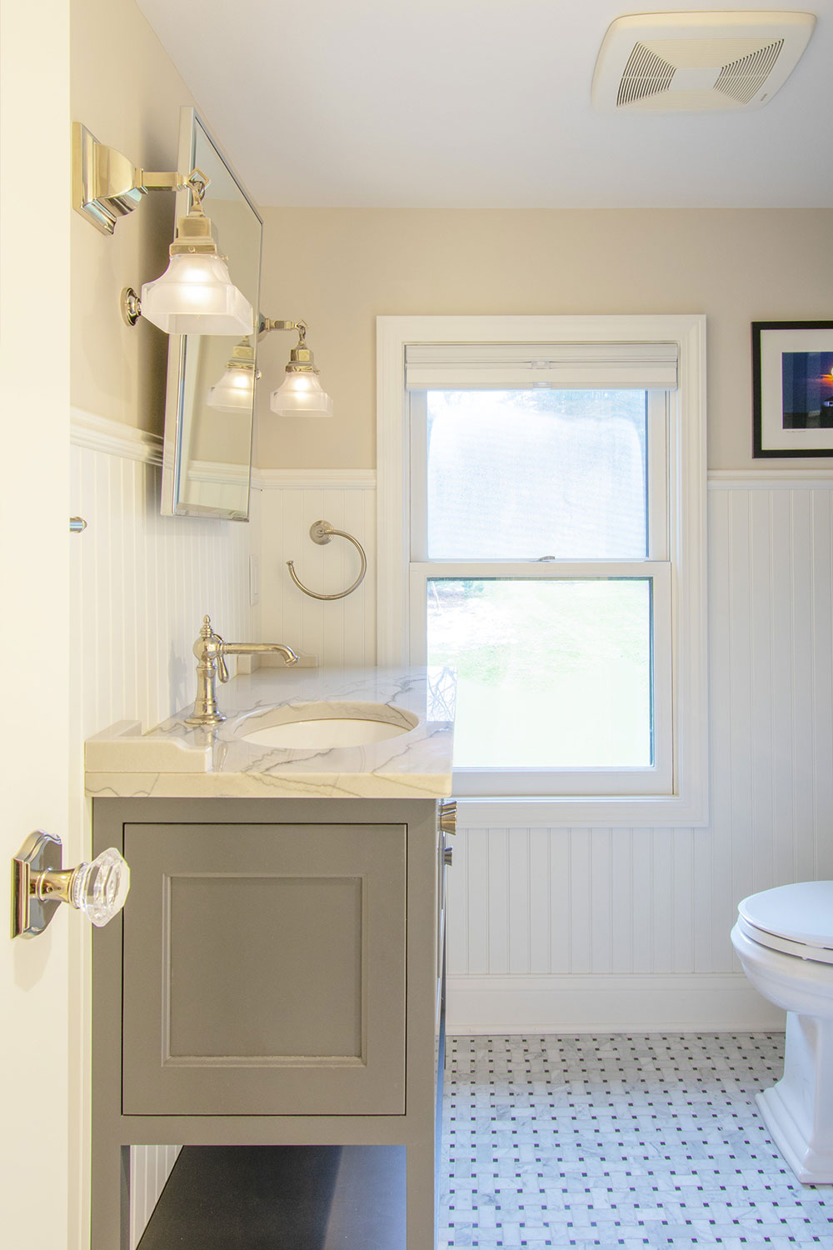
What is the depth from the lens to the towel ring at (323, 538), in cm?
257.8
